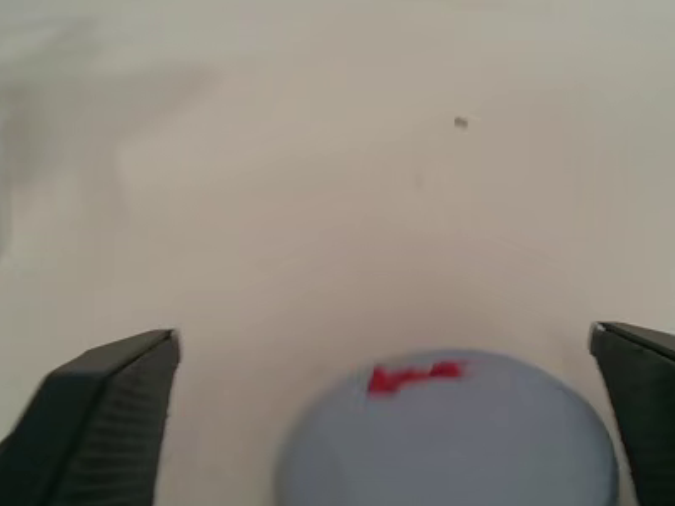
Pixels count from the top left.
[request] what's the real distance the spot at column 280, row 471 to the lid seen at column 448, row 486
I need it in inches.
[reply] 0.9 inches.
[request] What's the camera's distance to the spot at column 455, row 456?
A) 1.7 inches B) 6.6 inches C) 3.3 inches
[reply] C
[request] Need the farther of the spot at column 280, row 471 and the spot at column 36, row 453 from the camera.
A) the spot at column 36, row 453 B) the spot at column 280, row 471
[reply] B
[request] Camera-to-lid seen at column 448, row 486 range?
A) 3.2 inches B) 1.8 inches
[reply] A
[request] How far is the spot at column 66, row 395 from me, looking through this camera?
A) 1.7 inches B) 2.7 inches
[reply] B
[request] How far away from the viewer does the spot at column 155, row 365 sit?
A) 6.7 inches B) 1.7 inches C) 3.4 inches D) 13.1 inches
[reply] C
